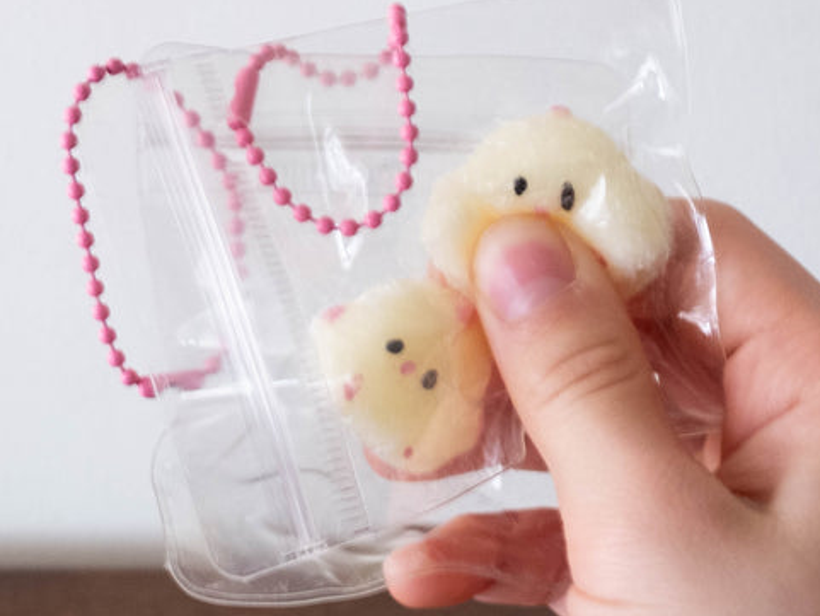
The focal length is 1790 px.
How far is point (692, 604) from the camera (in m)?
0.274
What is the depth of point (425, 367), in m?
0.288
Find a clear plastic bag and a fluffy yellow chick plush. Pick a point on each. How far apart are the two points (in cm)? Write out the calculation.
Clear plastic bag: at (377, 267), depth ~ 29.1 cm
Fluffy yellow chick plush: at (554, 191), depth ~ 28.7 cm
Difference across the image ~ 3.1 cm
Depth difference = 29.1 - 28.7 = 0.4 cm
Straight-line distance = sqrt(difference across the image**2 + depth difference**2) = sqrt(3.1**2 + 0.4**2) = 3.1 cm
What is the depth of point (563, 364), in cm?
27.7
